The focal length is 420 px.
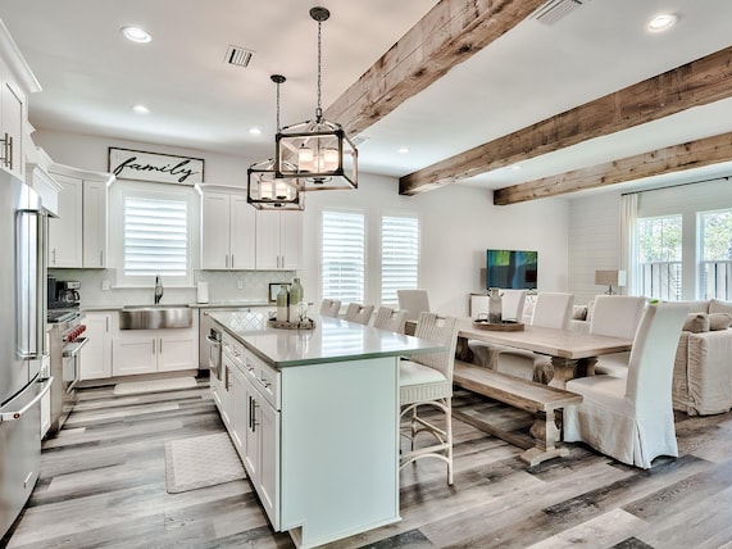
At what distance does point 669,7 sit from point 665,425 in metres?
2.73

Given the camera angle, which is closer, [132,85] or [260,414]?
[260,414]

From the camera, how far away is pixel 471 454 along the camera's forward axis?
298 centimetres

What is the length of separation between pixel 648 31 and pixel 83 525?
445cm

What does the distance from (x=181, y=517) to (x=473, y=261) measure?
259 inches

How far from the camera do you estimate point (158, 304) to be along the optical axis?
533 cm

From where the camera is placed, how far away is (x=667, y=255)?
7.42 meters

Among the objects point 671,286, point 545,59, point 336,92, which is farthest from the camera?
point 671,286

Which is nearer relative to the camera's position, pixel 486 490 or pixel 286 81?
pixel 486 490

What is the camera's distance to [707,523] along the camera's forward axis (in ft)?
7.04

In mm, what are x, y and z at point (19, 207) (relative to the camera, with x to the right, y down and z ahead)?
(-1742, -339, 2117)

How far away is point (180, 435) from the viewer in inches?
132

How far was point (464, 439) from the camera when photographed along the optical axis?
3260 mm

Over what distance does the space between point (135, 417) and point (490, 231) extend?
655cm

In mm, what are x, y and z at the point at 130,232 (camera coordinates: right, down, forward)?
(-2945, -521, 5242)

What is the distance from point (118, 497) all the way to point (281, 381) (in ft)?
4.71

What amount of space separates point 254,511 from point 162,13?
303cm

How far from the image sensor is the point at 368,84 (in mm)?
3299

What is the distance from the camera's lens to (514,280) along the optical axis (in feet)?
26.5

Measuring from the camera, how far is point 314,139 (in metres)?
2.52

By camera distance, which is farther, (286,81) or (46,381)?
(286,81)

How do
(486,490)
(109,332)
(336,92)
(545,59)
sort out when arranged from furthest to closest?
(109,332) > (336,92) > (545,59) > (486,490)

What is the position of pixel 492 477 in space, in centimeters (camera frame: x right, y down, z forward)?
(81, 129, 264)
